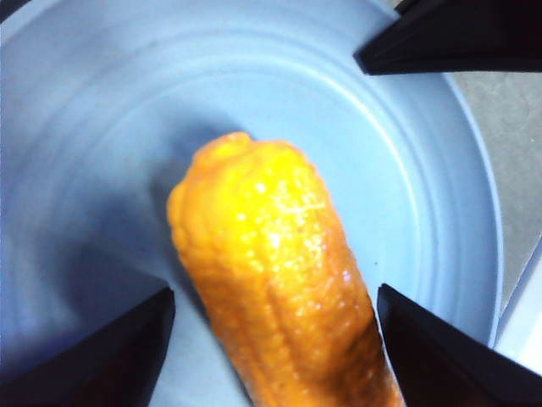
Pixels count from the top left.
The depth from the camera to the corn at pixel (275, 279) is 0.10 m.
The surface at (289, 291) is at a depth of 0.10 m.
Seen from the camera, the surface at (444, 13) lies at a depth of 0.12 m.
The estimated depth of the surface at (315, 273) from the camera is 0.10 m.
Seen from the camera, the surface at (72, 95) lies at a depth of 0.11 m.
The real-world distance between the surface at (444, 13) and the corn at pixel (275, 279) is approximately 0.10 m.
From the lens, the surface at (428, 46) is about 0.13 m away.
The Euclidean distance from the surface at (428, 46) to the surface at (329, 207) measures 0.07 m.
